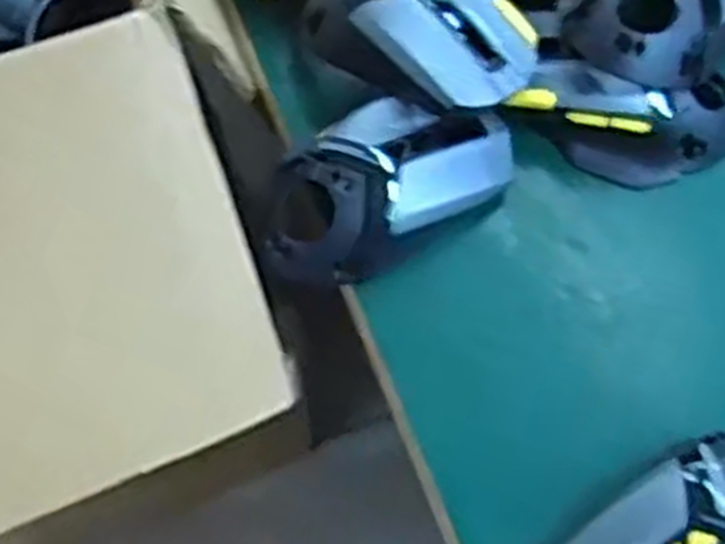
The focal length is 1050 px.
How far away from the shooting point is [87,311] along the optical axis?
435 millimetres

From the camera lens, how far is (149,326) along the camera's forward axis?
1.448ft

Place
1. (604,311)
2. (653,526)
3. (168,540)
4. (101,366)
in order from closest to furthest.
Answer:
(653,526), (101,366), (604,311), (168,540)

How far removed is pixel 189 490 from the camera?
1.098 meters

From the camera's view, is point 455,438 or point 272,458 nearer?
point 455,438

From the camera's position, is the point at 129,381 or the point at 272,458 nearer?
the point at 129,381

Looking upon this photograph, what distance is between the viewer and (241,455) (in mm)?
1101

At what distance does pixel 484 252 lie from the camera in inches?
18.88

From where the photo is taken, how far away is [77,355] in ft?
1.432

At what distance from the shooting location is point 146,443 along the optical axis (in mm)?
448

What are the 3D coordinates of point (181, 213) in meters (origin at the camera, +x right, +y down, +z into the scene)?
(-0.074, -0.024, 0.434)

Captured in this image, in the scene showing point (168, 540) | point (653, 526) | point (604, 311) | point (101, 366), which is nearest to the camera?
point (653, 526)

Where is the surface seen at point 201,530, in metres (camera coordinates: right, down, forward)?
(-0.161, 0.256, 1.092)

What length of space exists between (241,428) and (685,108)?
24.0 cm

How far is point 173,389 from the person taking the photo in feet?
1.463

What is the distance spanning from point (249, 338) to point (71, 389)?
0.074 meters

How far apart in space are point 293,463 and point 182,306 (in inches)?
26.78

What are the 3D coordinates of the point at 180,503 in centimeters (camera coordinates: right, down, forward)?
(-18.3, 23.0, 109.6)

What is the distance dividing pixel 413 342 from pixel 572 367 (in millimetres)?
81

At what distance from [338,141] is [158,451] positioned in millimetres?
150

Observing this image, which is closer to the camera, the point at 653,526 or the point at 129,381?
the point at 653,526

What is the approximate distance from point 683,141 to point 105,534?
0.800 m

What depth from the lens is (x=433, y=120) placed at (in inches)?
17.93
